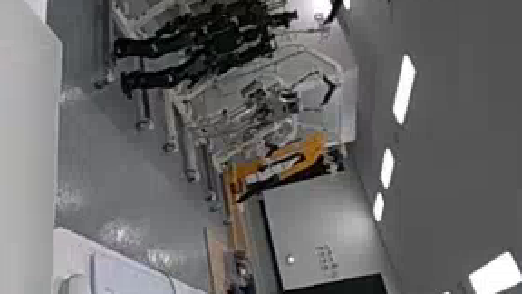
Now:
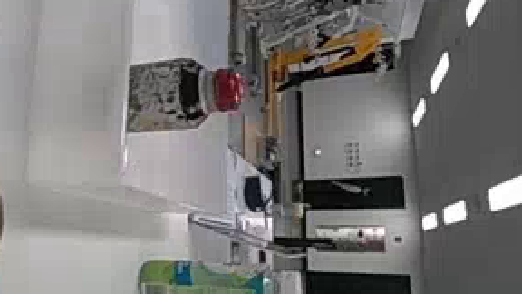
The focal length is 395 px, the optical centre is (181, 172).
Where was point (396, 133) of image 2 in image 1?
[361, 230]
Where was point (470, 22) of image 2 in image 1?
[401, 120]
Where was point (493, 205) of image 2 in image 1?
[480, 293]
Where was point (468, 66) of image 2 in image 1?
[411, 157]
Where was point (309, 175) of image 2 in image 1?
[287, 284]
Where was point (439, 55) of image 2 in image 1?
[382, 152]
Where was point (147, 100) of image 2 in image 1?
out of view
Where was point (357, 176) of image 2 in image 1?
[336, 279]
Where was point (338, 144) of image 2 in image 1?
[308, 248]
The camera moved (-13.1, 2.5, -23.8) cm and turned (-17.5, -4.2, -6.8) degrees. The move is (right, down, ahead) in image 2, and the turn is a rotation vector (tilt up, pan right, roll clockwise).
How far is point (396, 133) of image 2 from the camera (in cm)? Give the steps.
Same point in image 1: (361, 230)
Lens distortion: small
With the camera's turn undone = (361, 230) rotated by (17.5, 4.2, 6.8) degrees = (395, 132)
Disparity in x = 395 - 396 = -1 px, too small to triangulate
Estimated depth ~ 796.6 cm
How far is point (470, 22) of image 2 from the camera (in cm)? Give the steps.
Same point in image 1: (401, 120)
Lens distortion: small
With the camera's turn undone = (401, 120) rotated by (17.5, 4.2, 6.8) degrees = (475, 16)
Disparity in y = 16 - 22 = -6 px, too small to triangulate
Estimated depth ~ 470.8 cm
